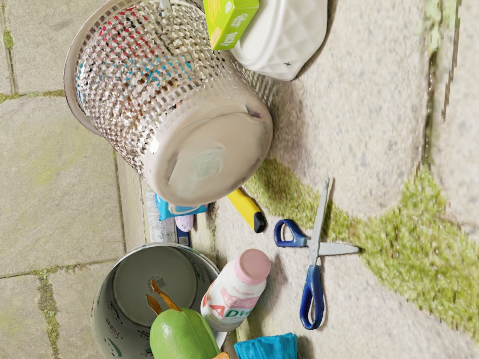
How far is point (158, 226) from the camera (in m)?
1.041
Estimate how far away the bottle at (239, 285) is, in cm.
66.2
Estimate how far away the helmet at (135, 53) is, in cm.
108.8
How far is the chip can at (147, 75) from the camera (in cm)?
87.1
